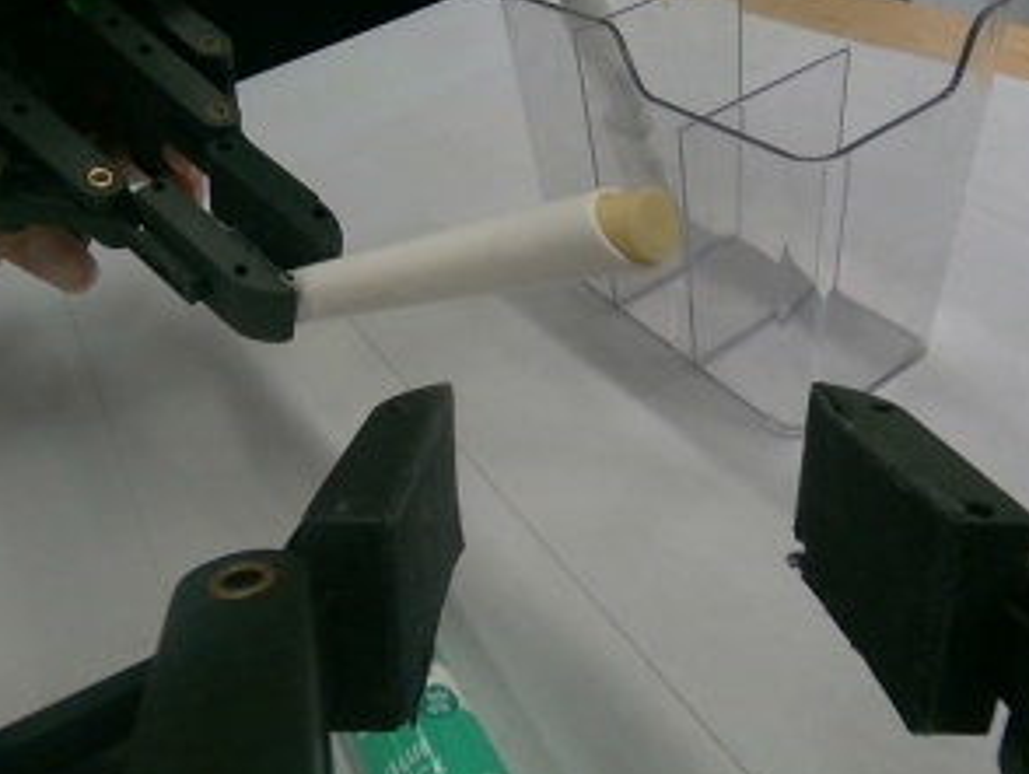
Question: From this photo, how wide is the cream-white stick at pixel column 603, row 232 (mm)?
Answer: 11

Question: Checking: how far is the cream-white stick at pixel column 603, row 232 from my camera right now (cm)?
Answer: 11.2

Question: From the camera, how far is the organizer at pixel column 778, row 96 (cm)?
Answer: 19.5

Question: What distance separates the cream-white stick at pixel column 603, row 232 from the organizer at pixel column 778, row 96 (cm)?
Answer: 11.1

